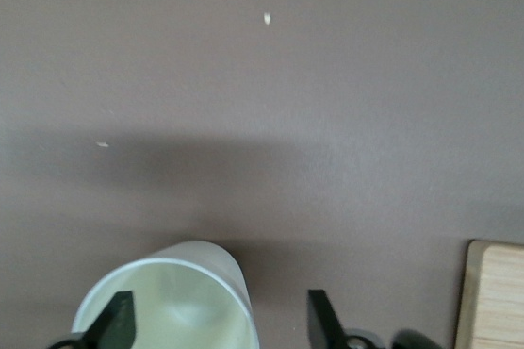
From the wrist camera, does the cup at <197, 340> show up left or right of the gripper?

Left.

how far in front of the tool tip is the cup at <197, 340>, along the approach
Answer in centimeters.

3.4 cm.

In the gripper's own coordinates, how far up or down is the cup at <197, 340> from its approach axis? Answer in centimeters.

4.1 cm down.

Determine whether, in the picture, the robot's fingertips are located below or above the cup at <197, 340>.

Above.

